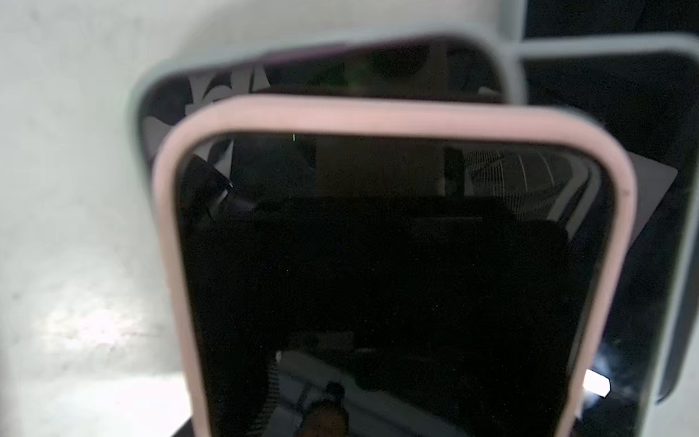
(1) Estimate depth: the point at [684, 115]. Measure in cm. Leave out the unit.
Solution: 8.2
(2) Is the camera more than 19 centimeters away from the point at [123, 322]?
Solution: No.
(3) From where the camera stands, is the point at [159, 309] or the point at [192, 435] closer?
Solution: point at [192, 435]
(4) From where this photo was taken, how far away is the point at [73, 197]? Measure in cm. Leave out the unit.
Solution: 8.7
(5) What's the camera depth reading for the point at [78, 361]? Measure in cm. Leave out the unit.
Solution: 10.0
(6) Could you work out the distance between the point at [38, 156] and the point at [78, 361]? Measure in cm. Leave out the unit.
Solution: 4.5
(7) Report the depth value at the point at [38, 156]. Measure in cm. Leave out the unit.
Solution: 8.3
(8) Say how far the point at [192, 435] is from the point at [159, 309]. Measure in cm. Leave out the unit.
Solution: 3.4
